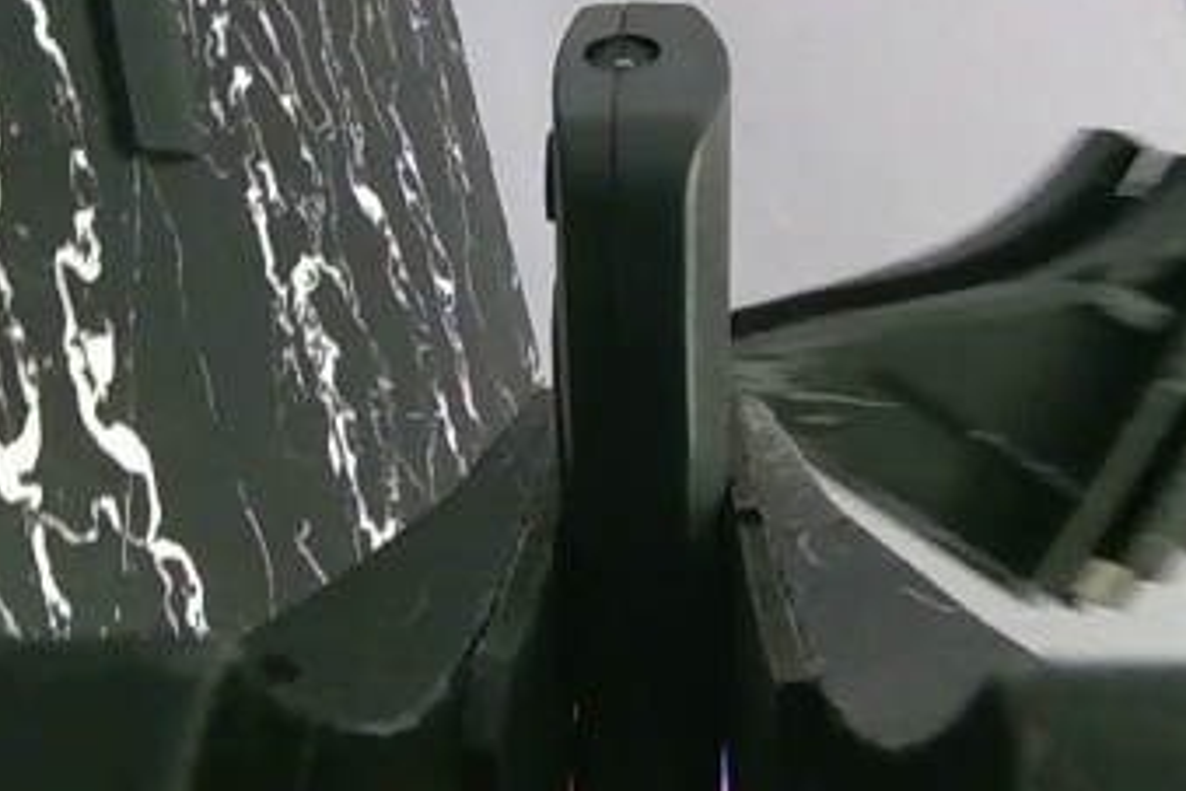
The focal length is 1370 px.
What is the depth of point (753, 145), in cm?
81.7
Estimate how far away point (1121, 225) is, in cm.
28.6
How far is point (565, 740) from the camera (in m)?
0.11
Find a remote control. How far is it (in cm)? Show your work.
Location: (641, 239)
Endpoints: (558, 539), (722, 539)
Span in pixels = 722 - 558 = 164 px
Physical span ≈ 1.2 cm
Distance from the camera = focal length · physical span / span in pixels = 1370 · 1.2 / 164 = 10.0 cm
